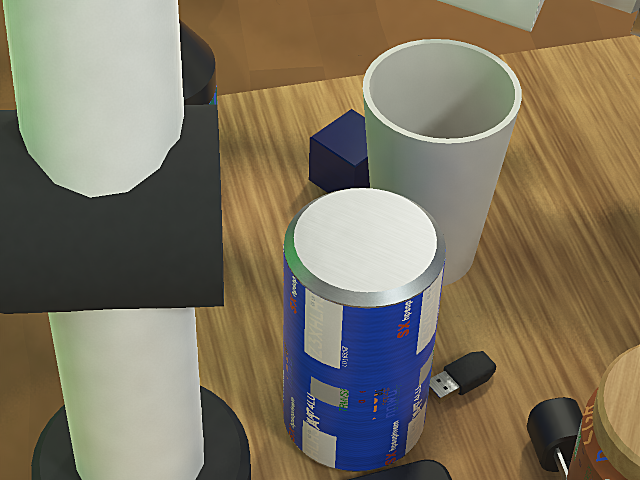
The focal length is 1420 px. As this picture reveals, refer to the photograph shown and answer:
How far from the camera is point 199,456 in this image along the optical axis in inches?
23.39

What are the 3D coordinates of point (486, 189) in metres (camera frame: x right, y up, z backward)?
(0.079, 0.024, -0.675)

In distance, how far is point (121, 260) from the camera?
1.535 ft

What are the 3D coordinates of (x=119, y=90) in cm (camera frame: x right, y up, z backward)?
(-6.2, 4.6, -44.2)

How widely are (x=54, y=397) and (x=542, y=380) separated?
0.232m

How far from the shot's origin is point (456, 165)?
0.646m

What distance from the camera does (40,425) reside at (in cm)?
65.9

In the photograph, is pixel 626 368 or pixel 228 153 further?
pixel 228 153

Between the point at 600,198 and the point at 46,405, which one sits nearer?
the point at 46,405

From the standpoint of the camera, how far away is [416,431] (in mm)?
642

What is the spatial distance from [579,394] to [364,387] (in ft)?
0.440

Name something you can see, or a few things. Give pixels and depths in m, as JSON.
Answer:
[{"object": "charger", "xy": [555, 432], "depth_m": 0.630}, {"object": "cup", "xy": [443, 108], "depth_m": 0.707}]

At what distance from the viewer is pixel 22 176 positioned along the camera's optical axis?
0.463m

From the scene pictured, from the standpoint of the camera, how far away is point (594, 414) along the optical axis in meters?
0.524

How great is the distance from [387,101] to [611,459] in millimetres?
242

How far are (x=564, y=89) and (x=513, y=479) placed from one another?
0.276m

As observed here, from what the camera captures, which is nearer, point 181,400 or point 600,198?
point 181,400

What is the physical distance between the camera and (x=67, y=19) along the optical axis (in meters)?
0.426
